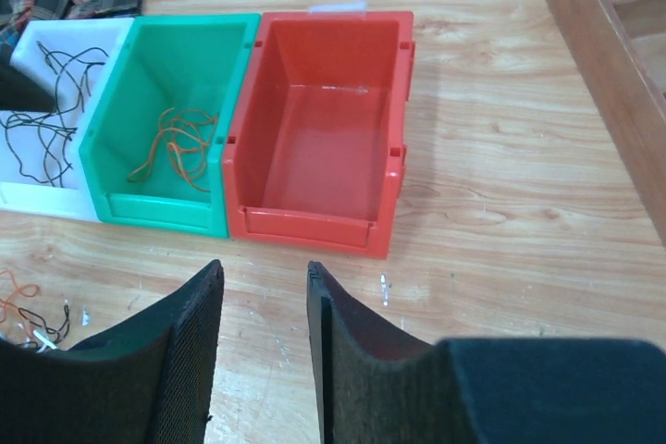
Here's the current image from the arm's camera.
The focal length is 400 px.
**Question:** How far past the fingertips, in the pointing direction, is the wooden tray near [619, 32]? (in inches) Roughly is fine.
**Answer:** 8 inches

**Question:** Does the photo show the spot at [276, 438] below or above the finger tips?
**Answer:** Below

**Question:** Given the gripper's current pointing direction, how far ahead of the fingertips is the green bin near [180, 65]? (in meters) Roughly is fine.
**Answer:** 0.28 meters

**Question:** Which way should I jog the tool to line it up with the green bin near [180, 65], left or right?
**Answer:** Left

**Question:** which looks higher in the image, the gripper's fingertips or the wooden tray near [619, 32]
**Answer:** The wooden tray near [619, 32]

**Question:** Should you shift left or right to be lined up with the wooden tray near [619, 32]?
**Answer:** Right

